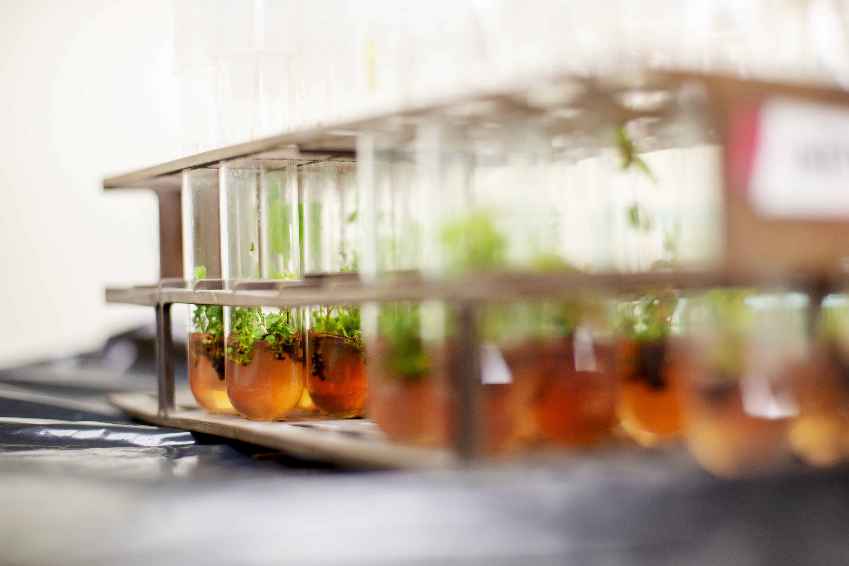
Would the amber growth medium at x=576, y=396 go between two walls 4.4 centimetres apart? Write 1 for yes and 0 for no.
1
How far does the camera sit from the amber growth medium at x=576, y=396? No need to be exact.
40 centimetres
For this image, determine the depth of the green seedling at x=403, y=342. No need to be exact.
40 centimetres
